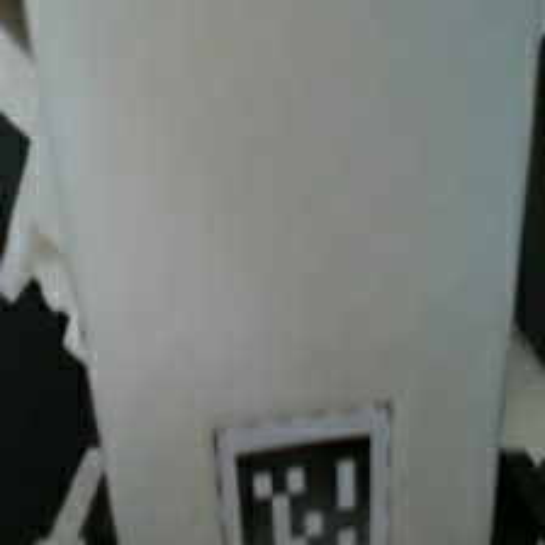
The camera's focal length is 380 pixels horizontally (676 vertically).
### What's the distance between the spot at <64, 458> and the spot at <42, 354>? (Unit: cm) No need to be exact. Tell me briefly.
Roughly 4 cm in a straight line.

### Tell me the distance from the viewpoint to the spot at <59, 451>. (Unit: cm) No need to be exact. Tell me briefly.
Looks like 25 cm.

### what is distance of the spot at <42, 354> to the camera
(Unit: cm) No need to be exact. Answer in a sentence.
Its depth is about 24 cm.

### What distance separates the spot at <531, 290> from the camera? (Unit: cm) No need to be exact. Tell me briefly.
Depth: 23 cm.

### The spot at <37, 405> is how far from the camera? (Unit: cm) No need to be exact. Tell me briefly.
24 cm or so.

### What's the depth of the spot at <64, 458> in this frame? (Unit: cm) No need to be exact. Answer in a sentence.
The spot at <64, 458> sits about 25 cm away.

### Is the spot at <25, 407> at less than 20 cm from the camera? (yes/no)
No.

### please estimate depth for the spot at <23, 322>
(Unit: cm) No need to be exact. Tell me briefly.
About 23 cm from the camera.

